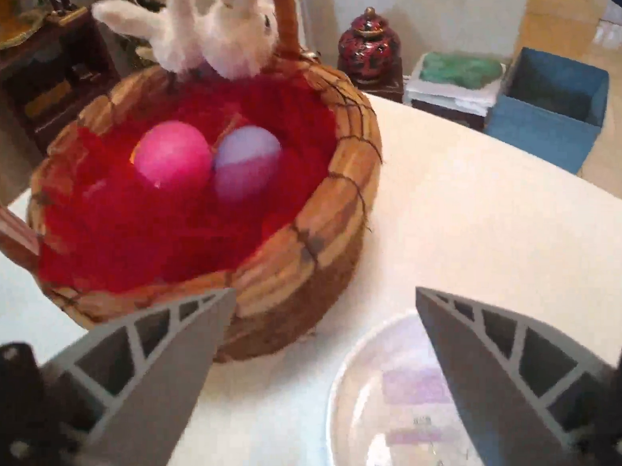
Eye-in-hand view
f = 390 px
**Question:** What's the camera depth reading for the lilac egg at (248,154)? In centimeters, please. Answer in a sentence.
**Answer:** The lilac egg at (248,154) sits 21.3cm from the camera.

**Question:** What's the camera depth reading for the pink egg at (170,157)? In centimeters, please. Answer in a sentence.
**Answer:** The pink egg at (170,157) sits 19.1cm from the camera.

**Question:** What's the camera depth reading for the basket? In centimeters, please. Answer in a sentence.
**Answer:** The basket sits 17.9cm from the camera.

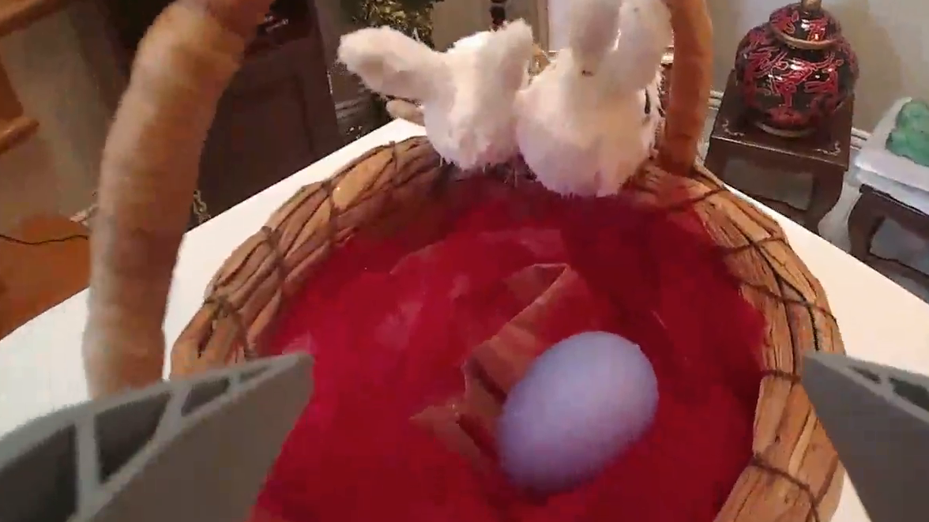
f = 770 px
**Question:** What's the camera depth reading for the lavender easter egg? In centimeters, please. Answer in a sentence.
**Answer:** The lavender easter egg sits 21.8cm from the camera.

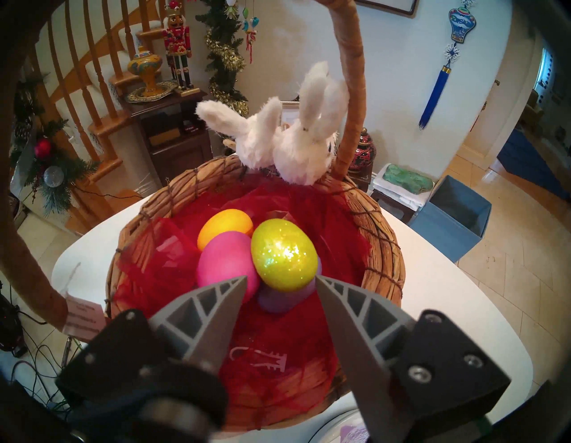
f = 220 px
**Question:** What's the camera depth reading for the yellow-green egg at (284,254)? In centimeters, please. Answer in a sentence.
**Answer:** The yellow-green egg at (284,254) sits 11.0cm from the camera.

